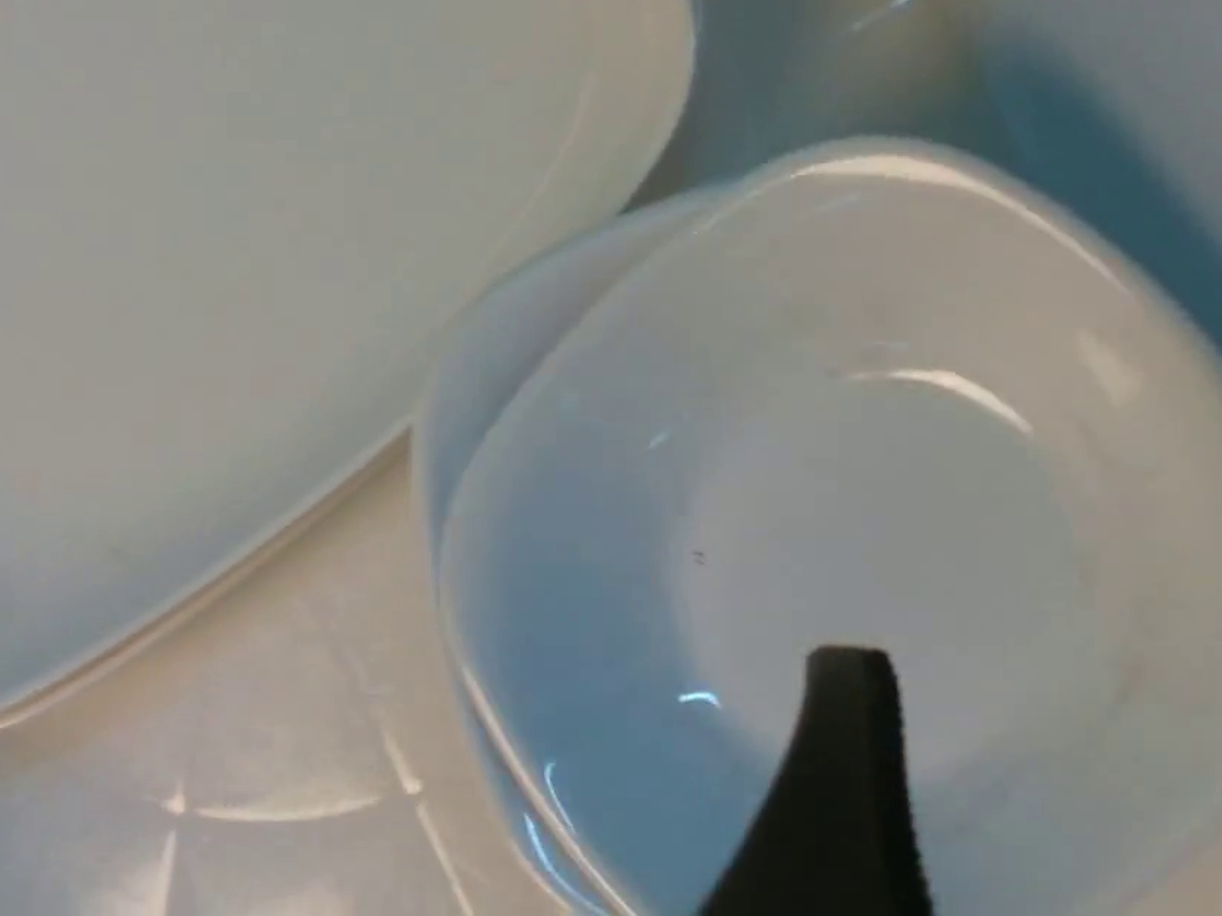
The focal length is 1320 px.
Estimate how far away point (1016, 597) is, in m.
0.224
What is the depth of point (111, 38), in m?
0.277
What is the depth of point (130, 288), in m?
0.275
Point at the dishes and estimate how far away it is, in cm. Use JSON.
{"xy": [868, 474], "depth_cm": 23.1}
